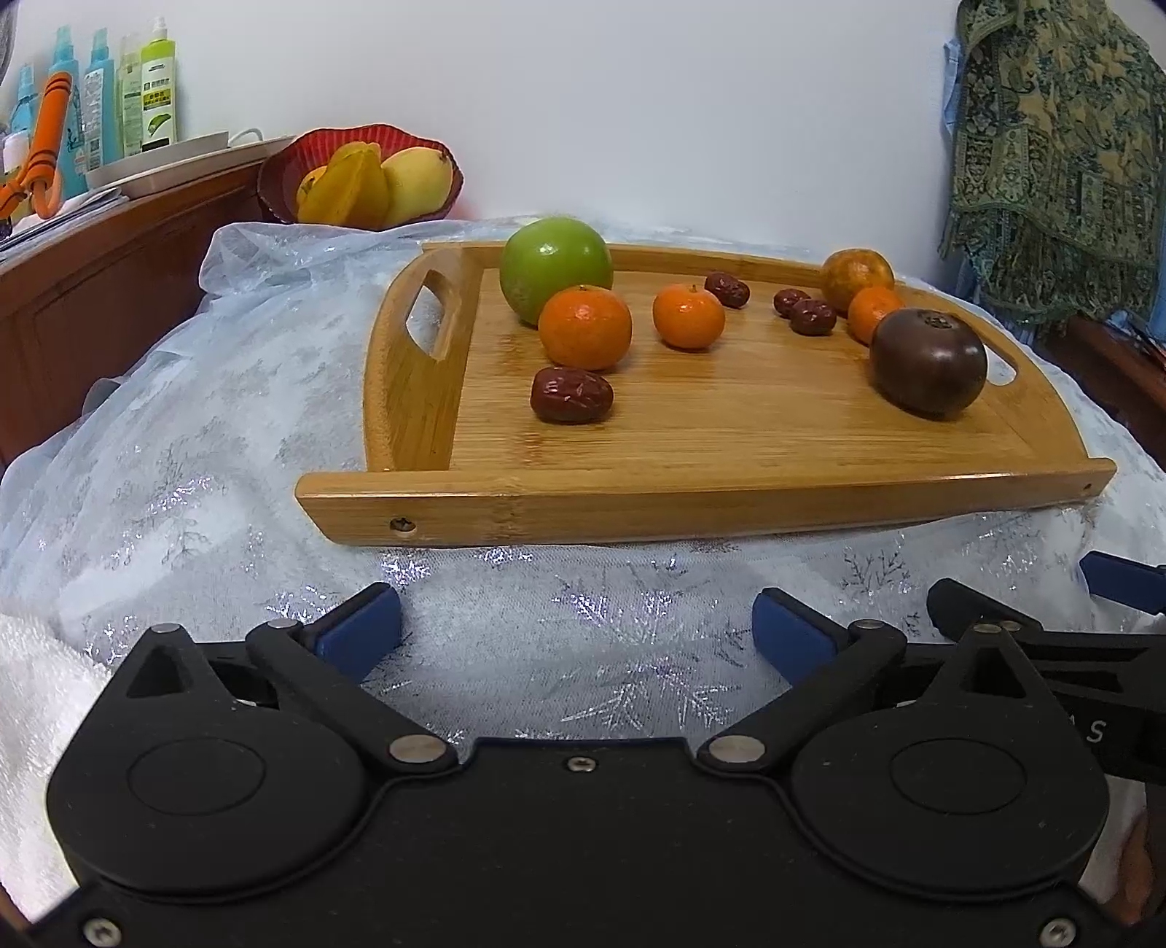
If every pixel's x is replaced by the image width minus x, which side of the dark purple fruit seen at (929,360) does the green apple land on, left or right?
right
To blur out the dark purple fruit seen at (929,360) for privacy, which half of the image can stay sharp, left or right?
left
